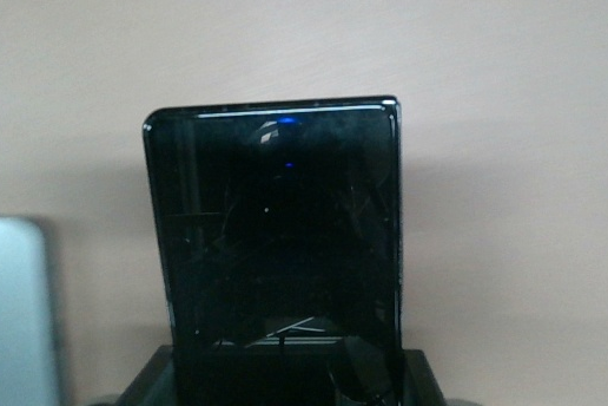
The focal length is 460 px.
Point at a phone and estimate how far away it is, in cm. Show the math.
Pixel: (277, 195)
Endpoints: (166, 293), (399, 287)
Size in the image = √((399 - 166)² + (293 - 287)²) = 233 px
Physical size ≈ 7.3 cm
Depth = focal length × physical size / size in the image = 460 × 7.3 / 233 = 14.4 cm
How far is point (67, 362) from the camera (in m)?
0.190
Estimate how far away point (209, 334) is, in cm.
14.5
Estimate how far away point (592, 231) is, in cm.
18.5
